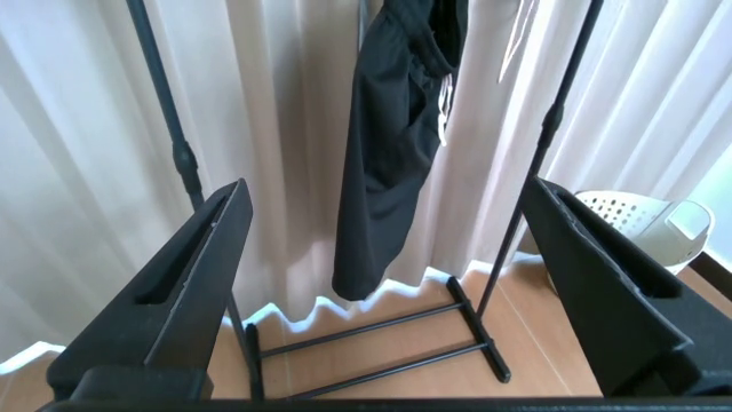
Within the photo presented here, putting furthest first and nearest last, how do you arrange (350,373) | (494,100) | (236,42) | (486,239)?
(486,239) → (350,373) → (494,100) → (236,42)

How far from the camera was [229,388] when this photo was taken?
1.136 metres

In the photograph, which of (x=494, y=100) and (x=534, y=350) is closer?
(x=494, y=100)

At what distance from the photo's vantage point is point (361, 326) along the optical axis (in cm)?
130.4

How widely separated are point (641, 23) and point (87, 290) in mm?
1646

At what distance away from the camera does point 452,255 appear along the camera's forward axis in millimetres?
1375

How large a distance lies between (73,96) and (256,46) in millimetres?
360

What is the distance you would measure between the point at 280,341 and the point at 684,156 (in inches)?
62.20

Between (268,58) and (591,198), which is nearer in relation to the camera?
(268,58)

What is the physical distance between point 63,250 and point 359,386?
2.945ft

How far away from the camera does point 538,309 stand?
1367 millimetres

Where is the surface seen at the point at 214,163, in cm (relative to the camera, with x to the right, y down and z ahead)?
(-35.0, -10.4, 87.6)

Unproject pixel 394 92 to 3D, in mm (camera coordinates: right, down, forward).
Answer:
(41, -152, 489)

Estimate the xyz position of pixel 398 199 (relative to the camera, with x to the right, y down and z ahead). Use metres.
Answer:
(0.067, -0.014, 0.692)

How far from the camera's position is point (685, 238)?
49.28 inches

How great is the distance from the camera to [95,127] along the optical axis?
749 millimetres

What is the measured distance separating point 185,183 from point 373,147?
0.329 m

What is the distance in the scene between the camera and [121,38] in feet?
2.180

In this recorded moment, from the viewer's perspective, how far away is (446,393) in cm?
112.7

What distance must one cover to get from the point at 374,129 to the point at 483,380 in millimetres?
985

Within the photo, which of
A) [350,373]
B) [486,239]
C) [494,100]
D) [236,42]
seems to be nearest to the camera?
[236,42]

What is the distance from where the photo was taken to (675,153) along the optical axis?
4.295 feet

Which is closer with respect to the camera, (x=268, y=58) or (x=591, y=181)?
(x=268, y=58)
